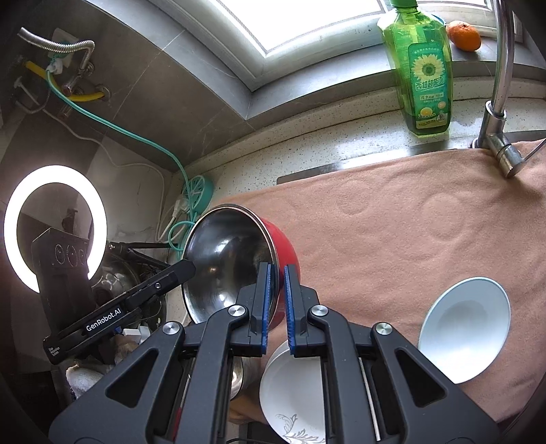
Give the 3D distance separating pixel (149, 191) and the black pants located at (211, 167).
I can't spot any black pants.
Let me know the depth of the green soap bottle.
Maybe 0.167 meters.
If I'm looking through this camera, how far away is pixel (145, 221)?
I'd say 0.529 meters.
